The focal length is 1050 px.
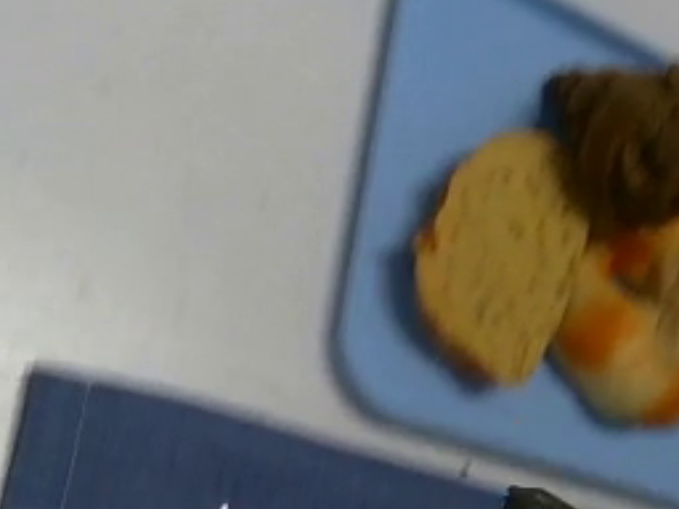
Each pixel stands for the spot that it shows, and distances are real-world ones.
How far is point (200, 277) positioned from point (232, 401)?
0.050 metres

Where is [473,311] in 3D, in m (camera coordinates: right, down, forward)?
(0.055, 0.024, 0.440)

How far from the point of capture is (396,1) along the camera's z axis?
48.6 centimetres

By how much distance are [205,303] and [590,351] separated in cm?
17.7

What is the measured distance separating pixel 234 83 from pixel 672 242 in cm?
21.9

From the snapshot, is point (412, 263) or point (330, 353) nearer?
point (330, 353)

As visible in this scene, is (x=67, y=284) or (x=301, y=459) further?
(x=301, y=459)

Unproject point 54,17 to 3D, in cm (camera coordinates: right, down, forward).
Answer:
(-10.8, -8.9, 39.8)

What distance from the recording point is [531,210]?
1.536ft

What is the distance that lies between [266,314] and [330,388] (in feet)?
0.133

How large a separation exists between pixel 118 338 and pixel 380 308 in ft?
0.385

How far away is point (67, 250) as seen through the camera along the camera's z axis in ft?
1.243

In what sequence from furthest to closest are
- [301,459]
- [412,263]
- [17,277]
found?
[412,263] > [301,459] > [17,277]

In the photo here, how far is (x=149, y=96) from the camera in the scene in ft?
1.350

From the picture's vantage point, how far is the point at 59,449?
0.355 m

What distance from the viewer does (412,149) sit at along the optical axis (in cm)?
47.1

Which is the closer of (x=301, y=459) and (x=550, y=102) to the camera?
(x=301, y=459)

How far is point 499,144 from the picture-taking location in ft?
1.528

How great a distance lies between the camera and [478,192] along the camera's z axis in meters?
0.454

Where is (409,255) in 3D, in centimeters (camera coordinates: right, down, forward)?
(3.0, 0.2, 45.7)

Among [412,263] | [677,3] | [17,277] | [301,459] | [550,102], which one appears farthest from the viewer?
[677,3]

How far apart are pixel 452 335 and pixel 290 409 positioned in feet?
0.242

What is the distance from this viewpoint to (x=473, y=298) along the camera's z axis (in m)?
0.441
